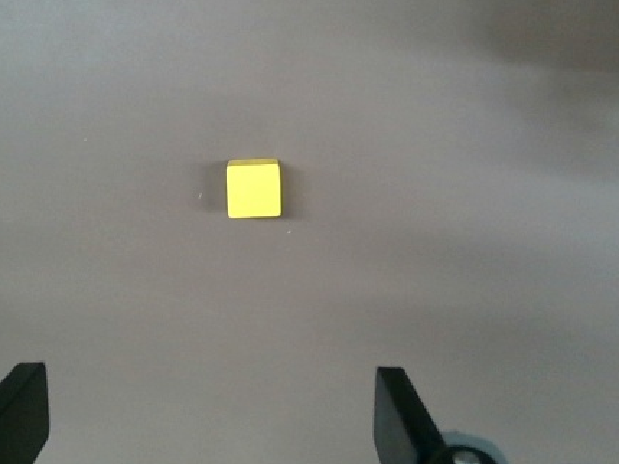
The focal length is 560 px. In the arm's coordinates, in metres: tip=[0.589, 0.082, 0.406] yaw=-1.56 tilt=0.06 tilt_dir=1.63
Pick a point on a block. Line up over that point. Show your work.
Block: at (254, 189)
Going straight down, the gripper lands at: (261, 195)
Error right in the picture ≈ -0.007 m
Error up in the picture ≈ 0.006 m
Picture right, in the arm's axes = (cos(yaw), sin(yaw)) = (cos(-1.56), sin(-1.56)) = (0.011, -1.000)
Picture up, in the arm's axes = (-sin(yaw), cos(yaw)) = (1.000, 0.011)
Move = error right * picture right + error up * picture up = -0.007 * (0.011, -1.000) + 0.006 * (1.000, 0.011) = (0.006, 0.007) m
New position = tip + move = (0.589, 0.082) + (0.006, 0.007) = (0.595, 0.089) m
Distance to move = sqrt(0.006^2 + 0.007^2) = 0.009 m
Already lined up (within 0.02 m)? 0.009 < 0.02, so yes
